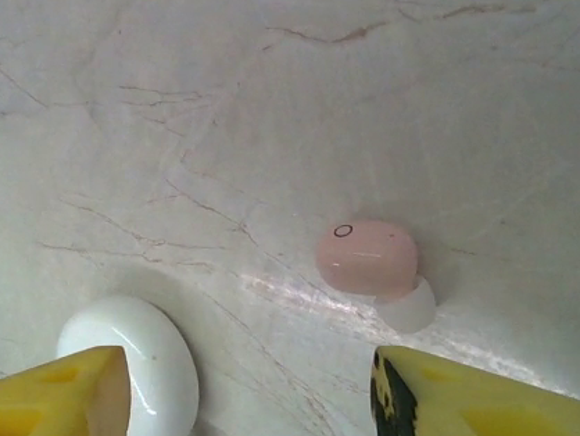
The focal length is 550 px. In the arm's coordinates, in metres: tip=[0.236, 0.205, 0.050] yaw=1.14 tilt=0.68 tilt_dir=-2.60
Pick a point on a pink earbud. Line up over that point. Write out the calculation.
Pink earbud: pixel (365, 257)
Going straight down, the gripper lands at: (347, 303)
Gap right in the image ≈ 0.008 m
Gap up in the image ≈ 0.015 m
Image right, in the arm's axes = (cos(yaw), sin(yaw)) = (cos(1.14), sin(1.14)) = (0.418, 0.909)
Image up, in the arm's axes = (-sin(yaw), cos(yaw)) = (-0.909, 0.418)
Move = gap right × image right + gap up × image up = 0.008 × (0.418, 0.909) + 0.015 × (-0.909, 0.418) = (-0.010, 0.014) m
Target = tip + move = (0.236, 0.205) + (-0.010, 0.014) = (0.226, 0.219) m
Distance to move = √((-0.010)² + 0.014²) = 0.017 m
Lined up to begin with (within 0.02 m)? 0.017 < 0.02, so yes
